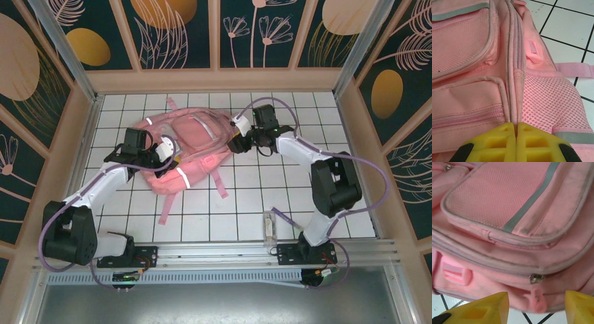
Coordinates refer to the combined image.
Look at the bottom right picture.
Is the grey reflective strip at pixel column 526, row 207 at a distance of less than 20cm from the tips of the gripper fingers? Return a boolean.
true
